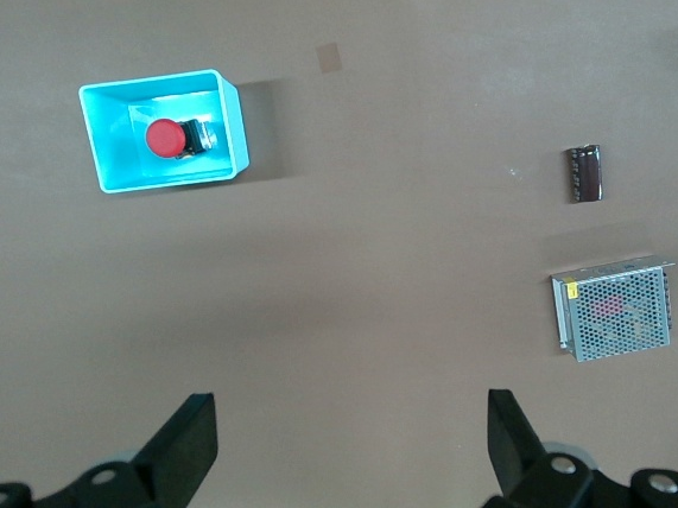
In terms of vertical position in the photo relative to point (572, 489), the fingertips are further up.
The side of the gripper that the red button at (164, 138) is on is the left.
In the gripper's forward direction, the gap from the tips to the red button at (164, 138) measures 12.1 inches.
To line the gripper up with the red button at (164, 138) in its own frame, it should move 8.3 inches to the left and 5.0 inches up.
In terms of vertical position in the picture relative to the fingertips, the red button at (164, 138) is further up.
